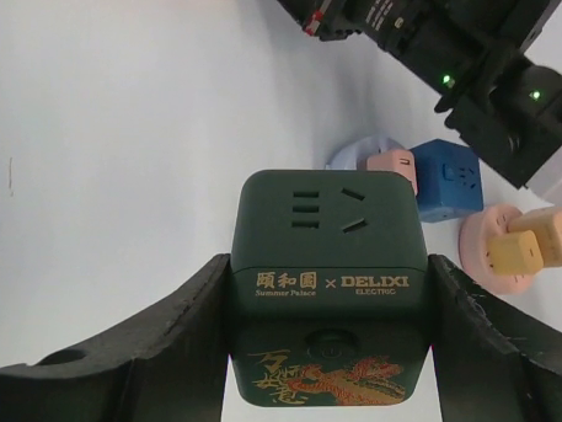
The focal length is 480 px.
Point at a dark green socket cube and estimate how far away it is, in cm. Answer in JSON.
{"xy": [331, 308], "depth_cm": 11.9}
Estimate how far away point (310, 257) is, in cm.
12.7
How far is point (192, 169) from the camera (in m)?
0.370
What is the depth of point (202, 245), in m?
0.364
